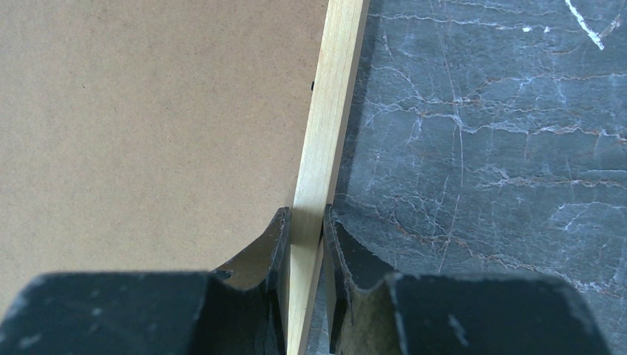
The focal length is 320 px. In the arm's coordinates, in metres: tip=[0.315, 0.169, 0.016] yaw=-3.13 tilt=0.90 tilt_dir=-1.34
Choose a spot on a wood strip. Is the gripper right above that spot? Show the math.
Wood strip: pixel (305, 268)
Going straight down, the gripper lands at: (308, 214)
Error right in the picture ≈ -0.001 m
Error up in the picture ≈ -0.024 m
Picture right, in the arm's axes = (cos(yaw), sin(yaw)) = (cos(-3.13), sin(-3.13)) = (-1.000, -0.012)
Picture up, in the arm's axes = (-sin(yaw), cos(yaw)) = (0.012, -1.000)
Move = error right × picture right + error up × picture up = -0.001 × (-1.000, -0.012) + (-0.024) × (0.012, -1.000) = (0.001, 0.024) m
Target = tip + move = (0.315, 0.169) + (0.001, 0.024) = (0.316, 0.193) m
Distance to move = √(0.001² + 0.024²) = 0.024 m
Lined up (within 0.02 m)? 0.024 ≥ 0.02, so no
